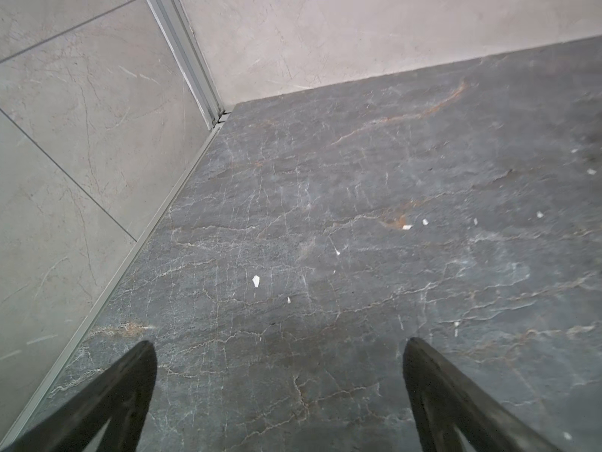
> the surface at x=132, y=34 vs the surface at x=150, y=262, which is further away
Answer in a sentence.
Comparing the surface at x=132, y=34 with the surface at x=150, y=262, the object at greater depth is the surface at x=132, y=34.
> the surface at x=322, y=171 vs the surface at x=236, y=386, which is further away
Answer in a sentence.
Comparing the surface at x=322, y=171 with the surface at x=236, y=386, the object at greater depth is the surface at x=322, y=171.
> the surface at x=83, y=53 vs the surface at x=294, y=240, which is further away
Answer in a sentence.
Comparing the surface at x=83, y=53 with the surface at x=294, y=240, the object at greater depth is the surface at x=83, y=53.
> I'd like the distance from the camera to the surface at x=326, y=342. Answer in a sentence.
Measured from the camera, the surface at x=326, y=342 is 17.6 cm away.
> How far would I have to move to get from the surface at x=150, y=262 to the surface at x=322, y=171 in a straight line? Answer in a sentence.
The real-world distance between the surface at x=150, y=262 and the surface at x=322, y=171 is approximately 21.0 cm.
> Measure the surface at x=236, y=386 to the surface at x=294, y=240, straight line. Answer in a sentence.
Measured point to point, the surface at x=236, y=386 and the surface at x=294, y=240 are 11.6 cm apart.
> Could you work out the distance between the surface at x=83, y=53 and the surface at x=326, y=342? Answer in a sentence.
The distance separating the surface at x=83, y=53 and the surface at x=326, y=342 is roughly 40.0 cm.
